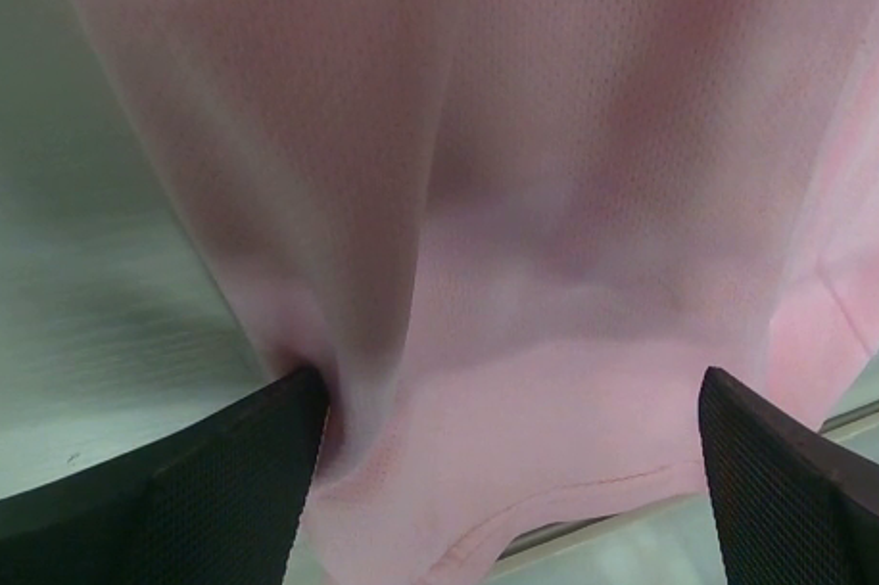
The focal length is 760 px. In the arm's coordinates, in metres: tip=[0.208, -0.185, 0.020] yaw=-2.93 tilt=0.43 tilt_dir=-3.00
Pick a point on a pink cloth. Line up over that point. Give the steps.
Pink cloth: at (555, 302)
Spot straight below the gripper: (488, 342)
Error right in the image ~ 0.015 m
Error up in the image ~ 0.006 m
Image right, in the arm's axes = (cos(yaw), sin(yaw)) = (cos(-2.93), sin(-2.93)) = (-0.978, -0.210)
Image up, in the arm's axes = (-sin(yaw), cos(yaw)) = (0.210, -0.978)
Move = error right * image right + error up * image up = 0.015 * (-0.978, -0.210) + 0.006 * (0.210, -0.978) = (-0.013, -0.009) m
Target = tip + move = (0.208, -0.185) + (-0.013, -0.009) = (0.195, -0.194) m
Distance to move = sqrt((-0.013)**2 + (-0.009)**2) = 0.016 m
Already lined up (within 0.02 m)? 0.016 < 0.02, so yes
